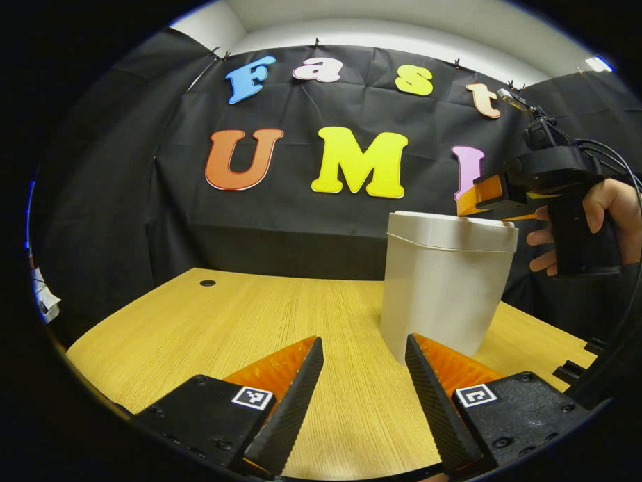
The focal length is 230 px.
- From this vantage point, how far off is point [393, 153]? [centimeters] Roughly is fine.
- Around 72 cm
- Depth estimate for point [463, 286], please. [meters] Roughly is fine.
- Around 0.24 m
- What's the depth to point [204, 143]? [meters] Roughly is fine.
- Around 0.70 m
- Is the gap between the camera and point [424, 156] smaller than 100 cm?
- Yes
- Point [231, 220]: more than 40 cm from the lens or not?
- Yes
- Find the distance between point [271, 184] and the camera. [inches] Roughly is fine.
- Around 28 in
